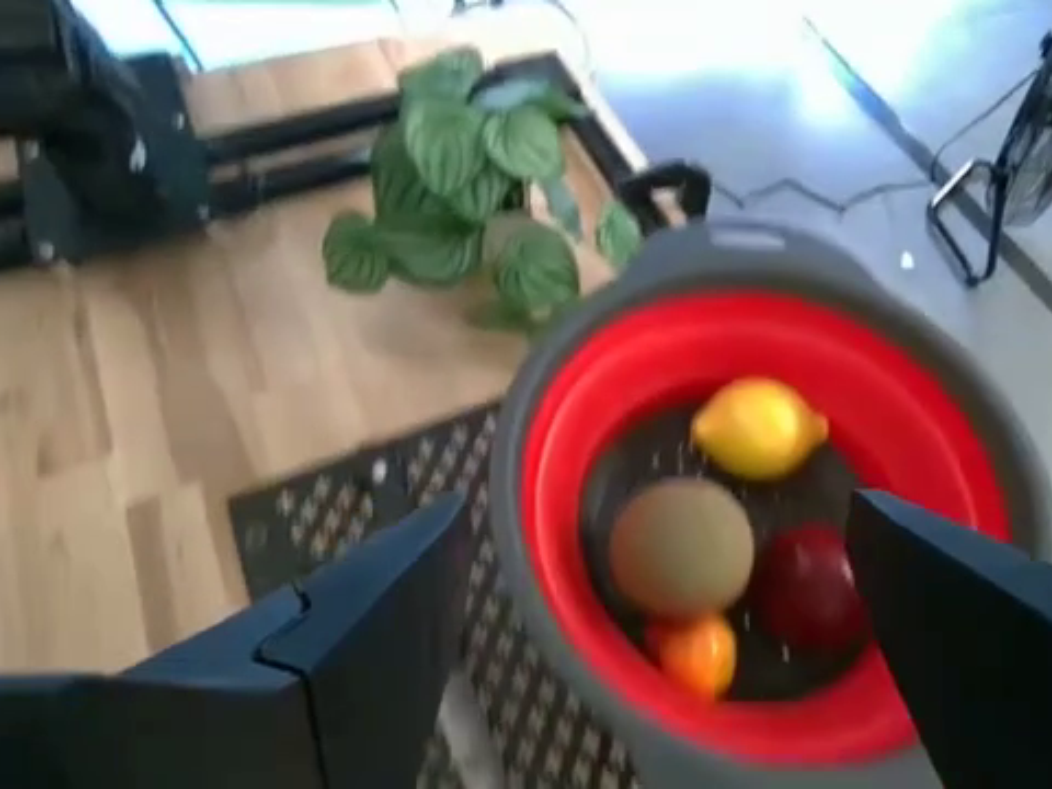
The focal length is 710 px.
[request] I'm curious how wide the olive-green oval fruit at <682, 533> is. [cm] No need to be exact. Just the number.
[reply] 5
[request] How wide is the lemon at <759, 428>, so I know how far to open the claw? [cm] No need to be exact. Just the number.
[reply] 5
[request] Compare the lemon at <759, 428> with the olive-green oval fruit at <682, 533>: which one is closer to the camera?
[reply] olive-green oval fruit
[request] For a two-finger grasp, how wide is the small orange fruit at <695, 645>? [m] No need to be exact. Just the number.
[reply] 0.03
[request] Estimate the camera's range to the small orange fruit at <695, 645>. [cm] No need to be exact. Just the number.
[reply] 25
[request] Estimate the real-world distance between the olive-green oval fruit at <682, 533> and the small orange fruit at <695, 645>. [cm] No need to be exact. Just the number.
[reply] 4
